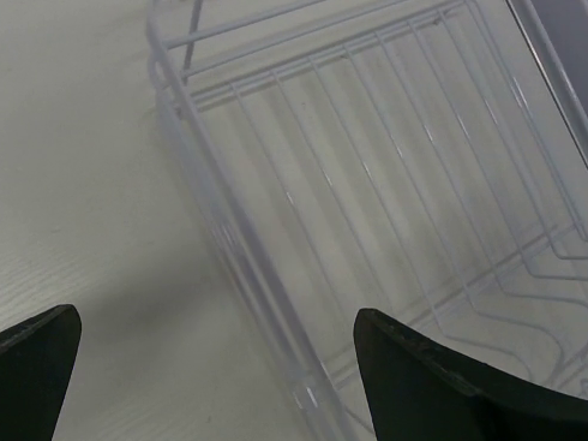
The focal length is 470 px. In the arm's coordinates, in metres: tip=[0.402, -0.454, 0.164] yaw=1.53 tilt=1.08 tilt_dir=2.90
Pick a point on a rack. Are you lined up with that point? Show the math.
Rack: at (389, 149)
Spot straight below the gripper: (145, 326)
Error right in the image ≈ 0.166 m
Error up in the image ≈ 0.127 m
Image right, in the arm's axes = (cos(yaw), sin(yaw)) = (cos(1.53), sin(1.53)) = (0.041, 0.999)
Image up, in the arm's axes = (-sin(yaw), cos(yaw)) = (-0.999, 0.041)
Move = error right * image right + error up * image up = 0.166 * (0.041, 0.999) + 0.127 * (-0.999, 0.041) = (-0.120, 0.171) m
Goal = tip + move = (0.402, -0.454) + (-0.120, 0.171) = (0.282, -0.283) m
Distance to move = sqrt((-0.120)^2 + 0.171^2) = 0.209 m
Lined up (within 0.02 m)? 0.209 >= 0.02, so no
